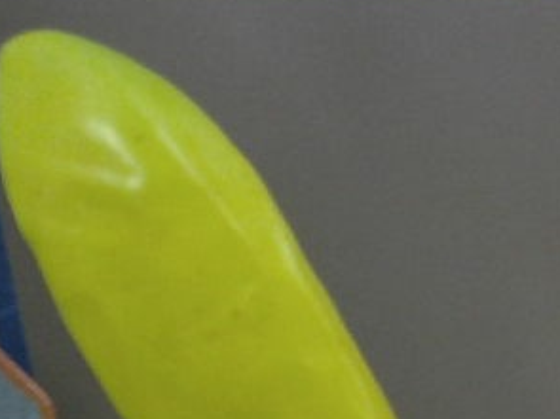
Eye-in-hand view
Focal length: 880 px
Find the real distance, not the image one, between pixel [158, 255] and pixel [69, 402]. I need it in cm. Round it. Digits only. 19
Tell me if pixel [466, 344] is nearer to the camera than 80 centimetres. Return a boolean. True
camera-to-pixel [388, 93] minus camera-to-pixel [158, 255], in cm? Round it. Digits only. 25
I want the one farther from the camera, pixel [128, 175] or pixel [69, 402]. pixel [69, 402]
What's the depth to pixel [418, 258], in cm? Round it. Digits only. 39
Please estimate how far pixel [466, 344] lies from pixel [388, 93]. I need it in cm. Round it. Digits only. 12
